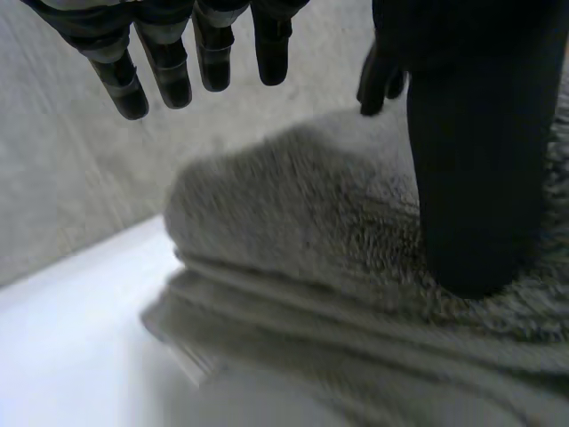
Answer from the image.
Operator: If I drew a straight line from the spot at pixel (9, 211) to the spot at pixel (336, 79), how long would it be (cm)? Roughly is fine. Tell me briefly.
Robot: 67 cm
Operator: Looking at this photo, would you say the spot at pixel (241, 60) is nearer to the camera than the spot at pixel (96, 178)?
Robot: no
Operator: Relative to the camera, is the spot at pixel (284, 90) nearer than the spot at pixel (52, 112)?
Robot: no
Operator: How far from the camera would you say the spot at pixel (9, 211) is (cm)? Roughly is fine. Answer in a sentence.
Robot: I'd estimate 48 cm.
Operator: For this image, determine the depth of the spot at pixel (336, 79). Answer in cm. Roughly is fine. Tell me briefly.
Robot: Approximately 80 cm.
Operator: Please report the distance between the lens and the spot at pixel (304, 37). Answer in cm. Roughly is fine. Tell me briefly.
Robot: Close to 75 cm.
